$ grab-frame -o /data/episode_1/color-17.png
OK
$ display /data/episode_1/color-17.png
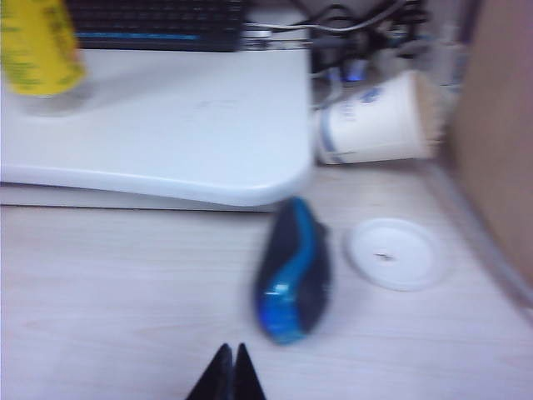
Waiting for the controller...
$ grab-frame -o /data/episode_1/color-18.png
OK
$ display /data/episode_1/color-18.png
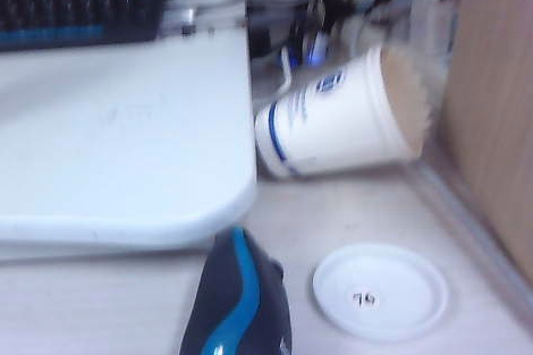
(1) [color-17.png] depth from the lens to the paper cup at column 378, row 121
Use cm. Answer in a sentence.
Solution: It's 30.8 centimetres away.
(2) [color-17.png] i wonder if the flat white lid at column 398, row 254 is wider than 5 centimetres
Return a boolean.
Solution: True
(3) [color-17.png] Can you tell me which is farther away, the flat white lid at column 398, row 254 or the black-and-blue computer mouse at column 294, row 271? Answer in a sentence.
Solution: The flat white lid is further away.
